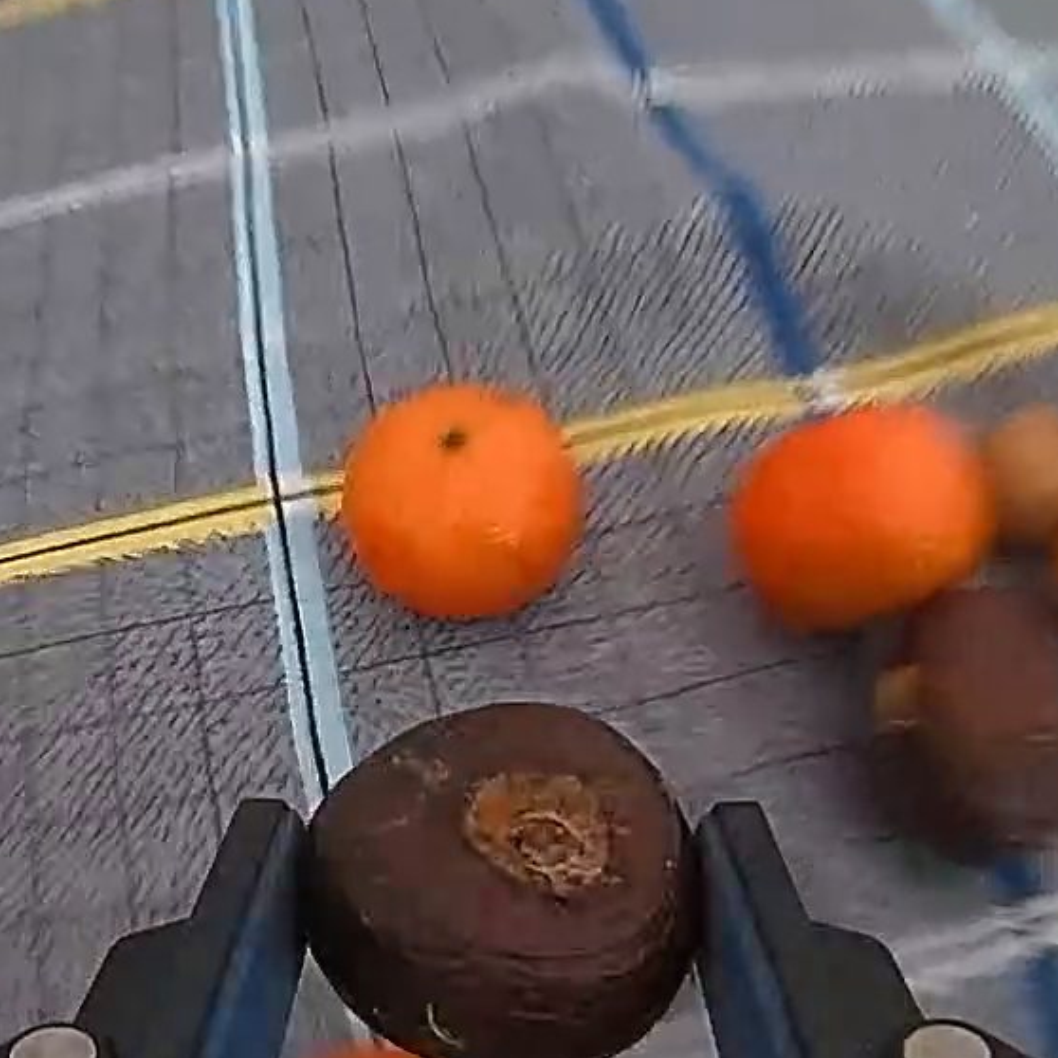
Is the orange @ [463, 493]'s width under 8.3 centimeters? Yes or no?
yes

What depth would a depth sensor at the camera report for the orange @ [463, 493]?
The orange @ [463, 493] sits about 18.0 centimeters away.

